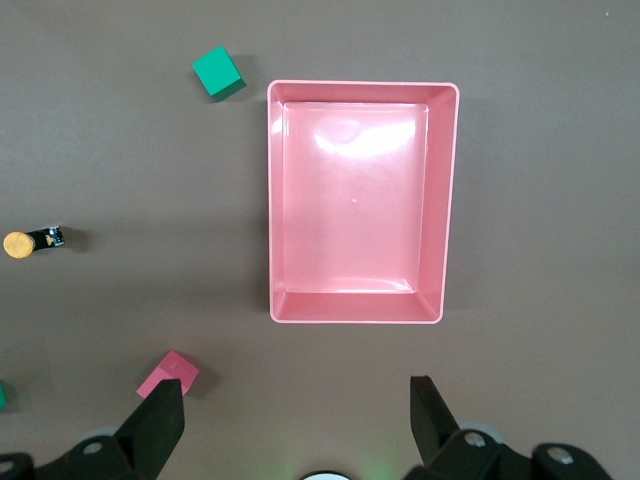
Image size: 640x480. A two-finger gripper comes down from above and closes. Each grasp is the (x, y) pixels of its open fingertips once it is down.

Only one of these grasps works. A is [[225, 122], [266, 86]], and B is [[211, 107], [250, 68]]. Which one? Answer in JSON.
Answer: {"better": "B", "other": "misses"}

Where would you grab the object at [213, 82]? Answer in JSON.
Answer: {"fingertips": [[201, 88], [243, 62]]}

